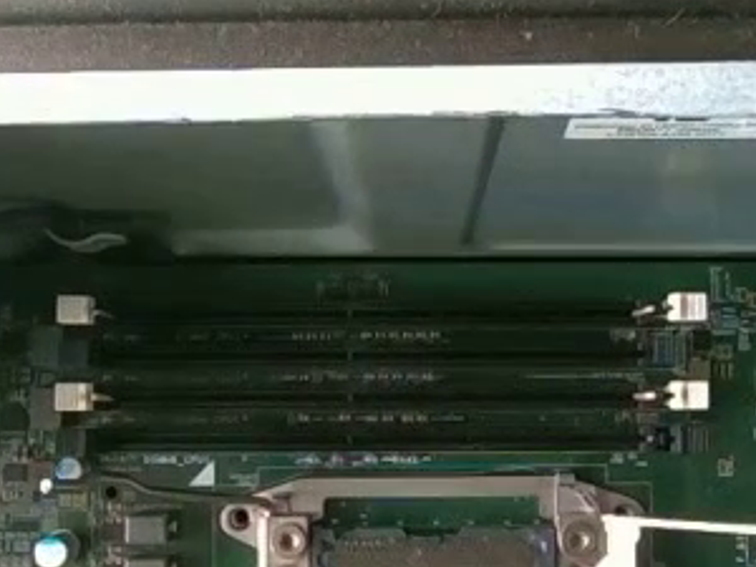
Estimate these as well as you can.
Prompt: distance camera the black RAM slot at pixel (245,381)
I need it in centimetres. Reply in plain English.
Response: From the lens, the black RAM slot at pixel (245,381) is about 24.6 centimetres away.

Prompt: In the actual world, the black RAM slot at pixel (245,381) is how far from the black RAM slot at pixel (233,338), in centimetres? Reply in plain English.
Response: The direct distance between the black RAM slot at pixel (245,381) and the black RAM slot at pixel (233,338) works out to 1.1 centimetres.

